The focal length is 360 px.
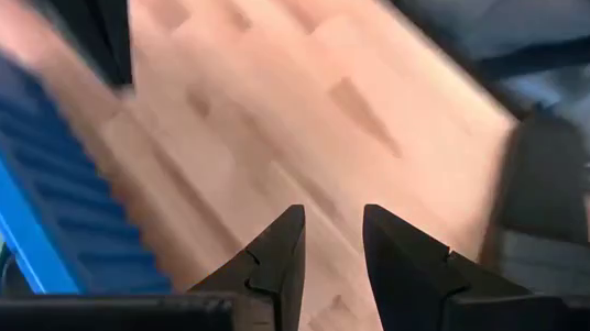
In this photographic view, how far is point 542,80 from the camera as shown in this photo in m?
0.42

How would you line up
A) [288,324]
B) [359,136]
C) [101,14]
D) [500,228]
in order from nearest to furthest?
[288,324] < [101,14] < [500,228] < [359,136]

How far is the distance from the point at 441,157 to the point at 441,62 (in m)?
0.12

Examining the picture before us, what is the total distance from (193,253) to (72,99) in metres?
0.24

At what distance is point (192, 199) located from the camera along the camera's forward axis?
400mm

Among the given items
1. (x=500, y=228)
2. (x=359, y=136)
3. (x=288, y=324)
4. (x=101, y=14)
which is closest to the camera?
(x=288, y=324)

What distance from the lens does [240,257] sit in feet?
0.23

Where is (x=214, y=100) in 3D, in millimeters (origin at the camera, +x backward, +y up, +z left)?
(-428, 78, 96)

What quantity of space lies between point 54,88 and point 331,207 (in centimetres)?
36.7

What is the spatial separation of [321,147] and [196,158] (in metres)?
0.14

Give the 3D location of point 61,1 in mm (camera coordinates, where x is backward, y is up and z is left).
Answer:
(-166, 76, 108)

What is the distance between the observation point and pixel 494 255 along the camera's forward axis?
0.34 metres

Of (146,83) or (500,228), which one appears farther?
(146,83)

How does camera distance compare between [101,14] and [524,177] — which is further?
[524,177]

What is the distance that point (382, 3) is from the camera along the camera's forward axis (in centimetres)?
44.5

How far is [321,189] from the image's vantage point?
39.5cm

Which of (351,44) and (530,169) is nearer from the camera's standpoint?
(530,169)

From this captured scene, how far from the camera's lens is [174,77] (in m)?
0.44

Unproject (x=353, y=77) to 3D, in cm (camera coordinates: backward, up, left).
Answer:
(-42.5, 10.6, -7.1)

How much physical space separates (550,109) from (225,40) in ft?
1.31

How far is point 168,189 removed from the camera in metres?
0.41

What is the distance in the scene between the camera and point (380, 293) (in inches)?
3.47

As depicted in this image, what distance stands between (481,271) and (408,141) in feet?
1.16
